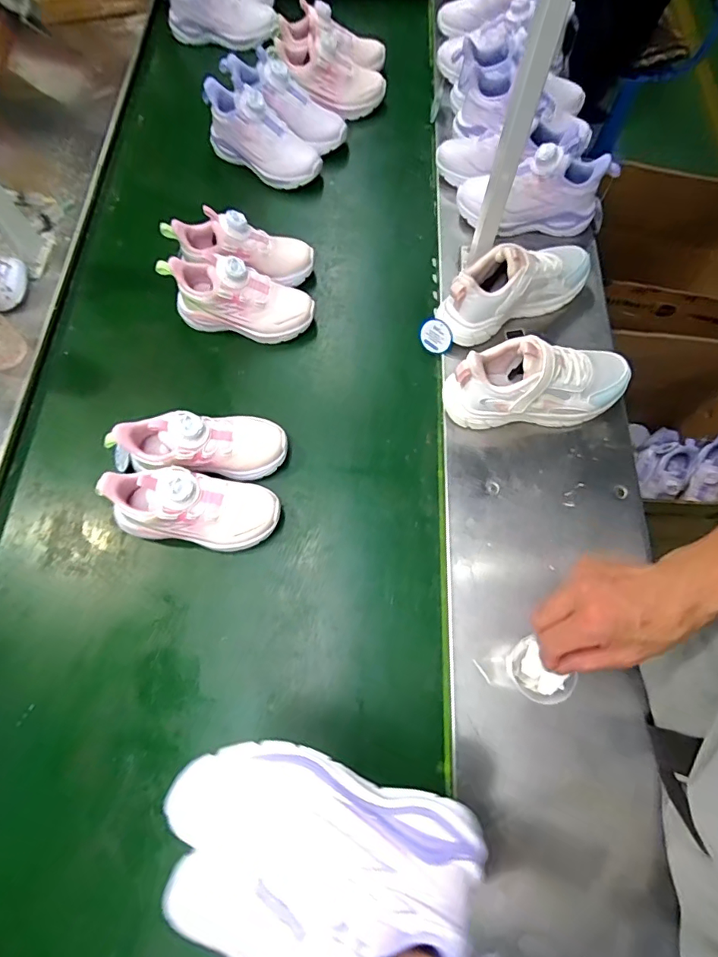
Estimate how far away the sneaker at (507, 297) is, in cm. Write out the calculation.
Opposite edges: (437, 318), (588, 252)
Real size across the line of sight ≈ 21.9 cm
Size in the image = √((588 - 437)² + (318 - 252)²) = 165 px
Focal length ≈ 480 px
Distance = focal length × real size / size in the image = 480 × 21.9 / 165 = 63.7 cm
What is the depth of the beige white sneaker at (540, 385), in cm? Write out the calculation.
Opposite edges: (442, 385), (630, 380)
Real size across the line of sight ≈ 22.8 cm
Size in the image = √((630 - 442)² + (385 - 380)²) = 188 px
Distance = focal length × real size / size in the image = 480 × 22.8 / 188 = 58.2 cm
